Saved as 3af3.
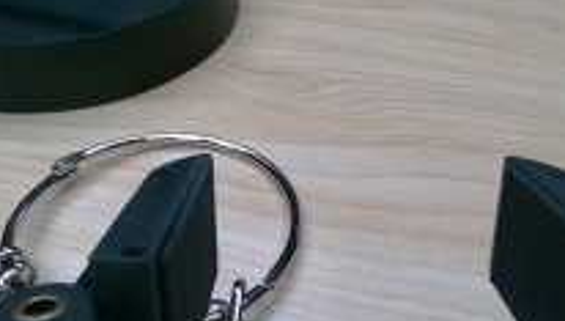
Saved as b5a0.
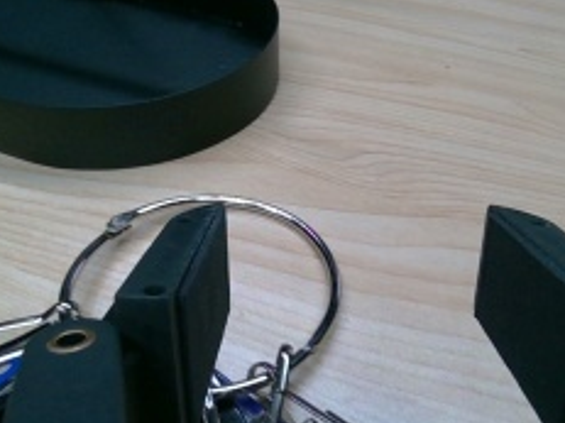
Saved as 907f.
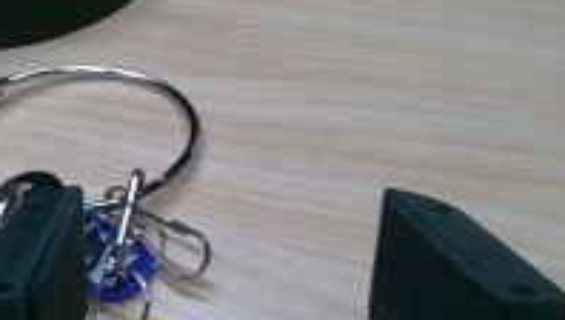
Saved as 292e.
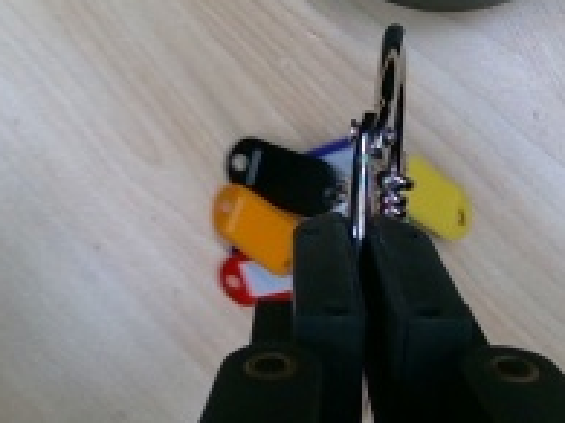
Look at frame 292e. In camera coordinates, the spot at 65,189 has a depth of twenty-four centimetres.
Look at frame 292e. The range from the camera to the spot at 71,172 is twenty-four centimetres.
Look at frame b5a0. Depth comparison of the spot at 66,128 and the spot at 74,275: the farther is the spot at 66,128.
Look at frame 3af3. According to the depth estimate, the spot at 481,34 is twenty-seven centimetres from the camera.
